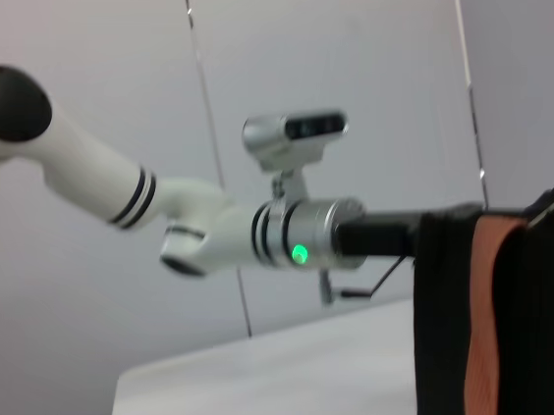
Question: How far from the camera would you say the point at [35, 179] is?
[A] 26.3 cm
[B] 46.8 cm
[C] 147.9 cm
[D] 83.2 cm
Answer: [D] 83.2 cm

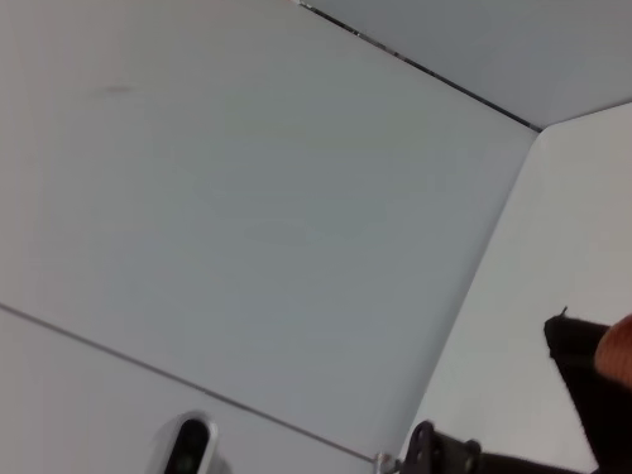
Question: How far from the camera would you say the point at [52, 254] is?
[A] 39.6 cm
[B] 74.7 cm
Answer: [B] 74.7 cm

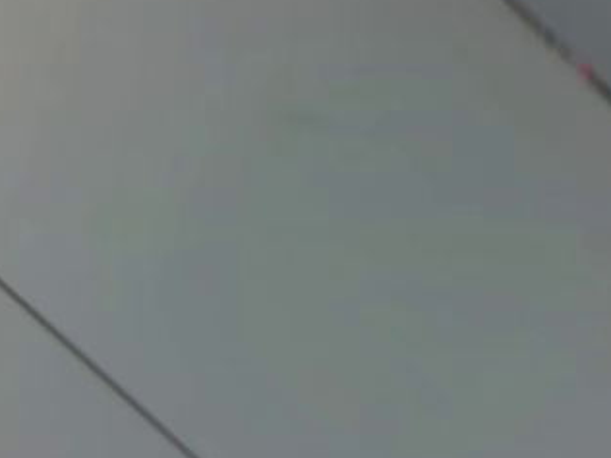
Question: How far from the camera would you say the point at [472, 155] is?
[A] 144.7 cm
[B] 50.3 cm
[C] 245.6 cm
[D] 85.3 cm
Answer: [D] 85.3 cm

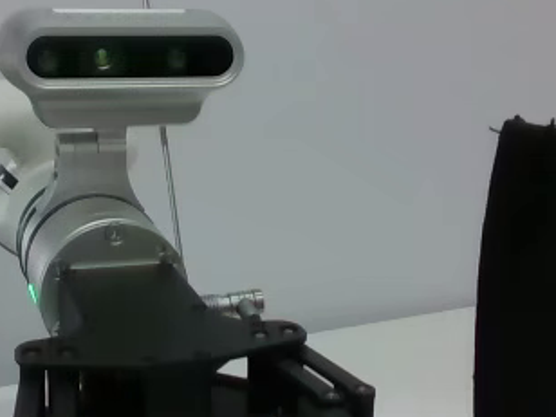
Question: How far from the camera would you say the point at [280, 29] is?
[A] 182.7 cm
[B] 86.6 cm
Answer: [B] 86.6 cm

